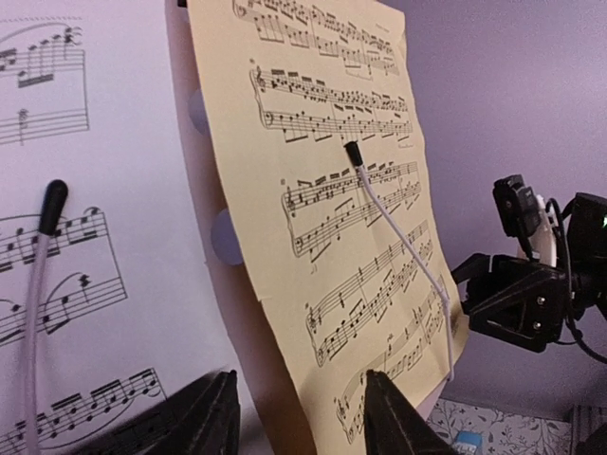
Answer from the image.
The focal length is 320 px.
Question: What is the projected distance from the fingertips to the sheet at pixel x=304, y=78 along the approach direction? Give it in centimeters. Round it. Just the number.
Answer: 9

Question: is it lined up with the sheet at pixel x=304, y=78 within 4 cm or not
Return a boolean.
Answer: false

